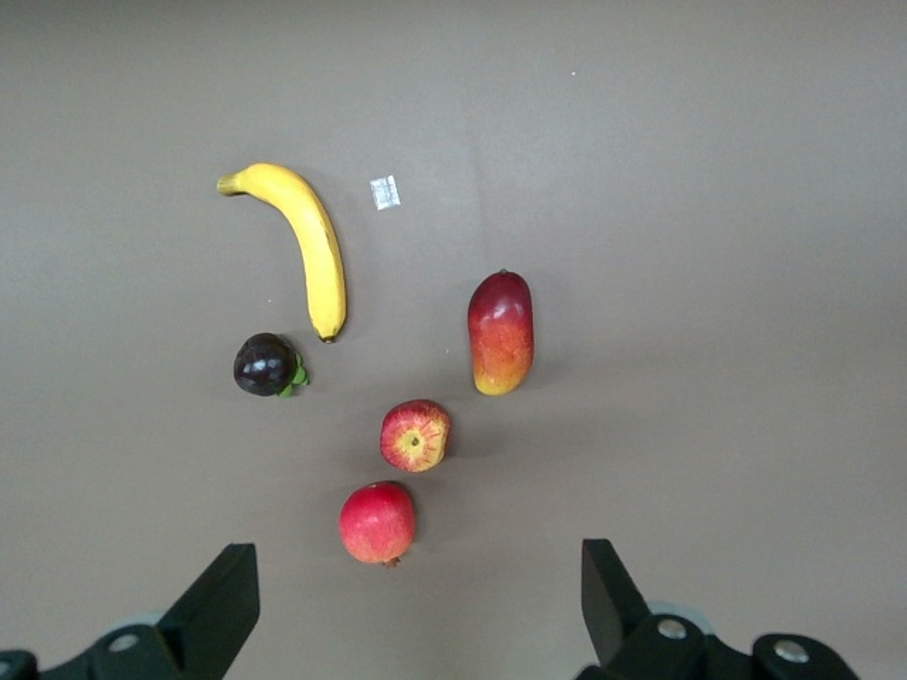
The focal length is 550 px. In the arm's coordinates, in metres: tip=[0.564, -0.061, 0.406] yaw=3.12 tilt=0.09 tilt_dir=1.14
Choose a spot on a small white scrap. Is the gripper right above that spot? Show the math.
Small white scrap: pixel (384, 191)
Spot straight below the gripper: (461, 339)
Error right in the picture ≈ -0.073 m
Error up in the picture ≈ 0.149 m
Picture right, in the arm's axes = (cos(yaw), sin(yaw)) = (cos(3.12), sin(3.12)) = (-1.000, 0.022)
Picture up, in the arm's axes = (-sin(yaw), cos(yaw)) = (-0.022, -1.000)
Move = error right × picture right + error up × picture up = -0.073 × (-1.000, 0.022) + 0.149 × (-0.022, -1.000) = (0.070, -0.151) m
New position = tip + move = (0.564, -0.061) + (0.070, -0.151) = (0.634, -0.212) m
Distance to move = √(0.070² + (-0.151)²) = 0.166 m
Lined up (within 0.02 m)? 0.166 ≥ 0.02, so no
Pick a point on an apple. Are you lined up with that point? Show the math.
Apple: pixel (414, 435)
Spot straight below the gripper: (461, 339)
Error right in the picture ≈ -0.046 m
Error up in the picture ≈ -0.083 m
Picture right, in the arm's axes = (cos(yaw), sin(yaw)) = (cos(3.12), sin(3.12)) = (-1.000, 0.022)
Picture up, in the arm's axes = (-sin(yaw), cos(yaw)) = (-0.022, -1.000)
Move = error right × picture right + error up × picture up = -0.046 × (-1.000, 0.022) + (-0.083) × (-0.022, -1.000) = (0.048, 0.082) m
New position = tip + move = (0.564, -0.061) + (0.048, 0.082) = (0.612, 0.021) m
Distance to move = √(0.048² + 0.082²) = 0.095 m
Lined up (within 0.02 m)? 0.095 ≥ 0.02, so no
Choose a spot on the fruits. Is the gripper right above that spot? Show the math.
Fruits: pixel (377, 523)
Spot straight below the gripper: (461, 339)
Error right in the picture ≈ -0.085 m
Error up in the picture ≈ -0.173 m
Picture right, in the arm's axes = (cos(yaw), sin(yaw)) = (cos(3.12), sin(3.12)) = (-1.000, 0.022)
Picture up, in the arm's axes = (-sin(yaw), cos(yaw)) = (-0.022, -1.000)
Move = error right × picture right + error up × picture up = -0.085 × (-1.000, 0.022) + (-0.173) × (-0.022, -1.000) = (0.089, 0.171) m
New position = tip + move = (0.564, -0.061) + (0.089, 0.171) = (0.653, 0.110) m
Distance to move = √(0.089² + 0.171²) = 0.193 m
Lined up (within 0.02 m)? 0.193 ≥ 0.02, so no
